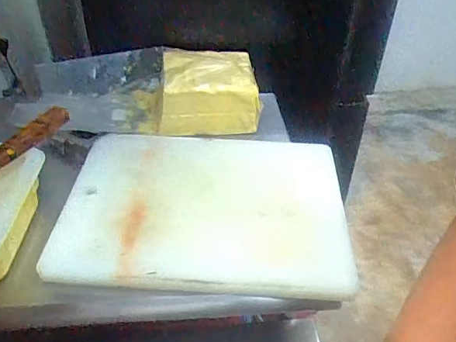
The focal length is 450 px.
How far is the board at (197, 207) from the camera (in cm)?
66.2
